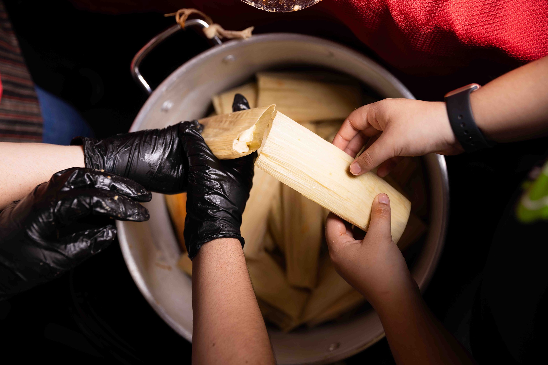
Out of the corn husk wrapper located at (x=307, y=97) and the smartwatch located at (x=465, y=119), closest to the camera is the smartwatch.
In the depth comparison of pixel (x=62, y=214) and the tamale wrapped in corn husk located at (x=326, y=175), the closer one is pixel (x=62, y=214).
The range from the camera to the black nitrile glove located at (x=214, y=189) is 0.326 metres.
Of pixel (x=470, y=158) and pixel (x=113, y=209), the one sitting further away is pixel (x=470, y=158).
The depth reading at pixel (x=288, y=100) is 0.436 metres.
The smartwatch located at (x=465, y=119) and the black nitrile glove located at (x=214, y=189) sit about 0.215 metres from each other.
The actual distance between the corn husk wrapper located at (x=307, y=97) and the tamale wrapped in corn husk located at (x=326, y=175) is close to 0.160 metres.
